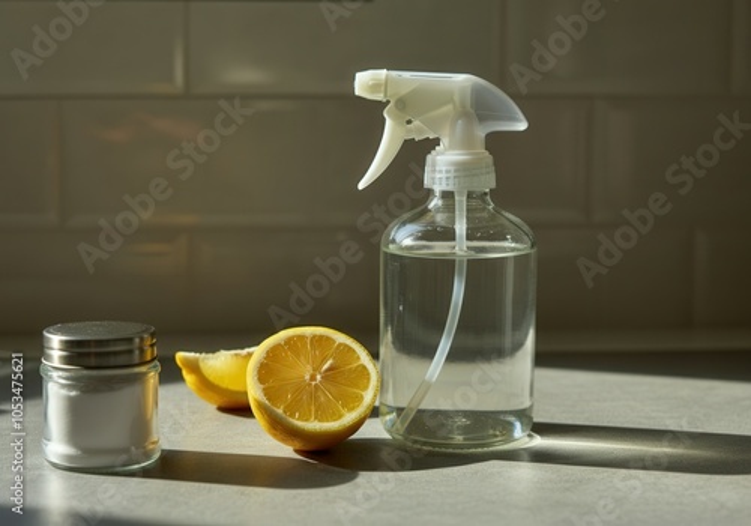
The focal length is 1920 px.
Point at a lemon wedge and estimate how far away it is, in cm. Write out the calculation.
Pixel: (217, 376)
Edge pixels: (174, 358), (247, 388)
Apparent span = √((247 - 174)² + (388 - 358)²) = 79 px
Physical span ≈ 4.1 cm
Distance = focal length × physical span / apparent span = 1920 × 4.1 / 79 = 99.6 cm
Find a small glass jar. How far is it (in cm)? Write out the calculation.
Pixel: (99, 396)
Edge pixels: (98, 322), (102, 471)
Apparent span = √((102 - 98)² + (471 - 322)²) = 149 px
Physical span ≈ 6.9 cm
Distance = focal length × physical span / apparent span = 1920 × 6.9 / 149 = 88.9 cm
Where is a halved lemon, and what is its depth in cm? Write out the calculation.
Pixel: (311, 386)
Edge pixels: (248, 385), (377, 388)
Apparent span = √((377 - 248)² + (388 - 385)²) = 129 px
Physical span ≈ 6.2 cm
Distance = focal length × physical span / apparent span = 1920 × 6.2 / 129 = 92.3 cm
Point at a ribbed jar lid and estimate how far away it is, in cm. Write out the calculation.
Pixel: (99, 344)
Edge pixels: (44, 344), (155, 343)
Apparent span = √((155 - 44)² + (344 - 343)²) = 111 px
Physical span ≈ 5.1 cm
Distance = focal length × physical span / apparent span = 1920 × 5.1 / 111 = 88.2 cm
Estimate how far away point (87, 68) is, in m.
1.163
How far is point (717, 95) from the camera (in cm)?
121.4
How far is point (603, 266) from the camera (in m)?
1.216
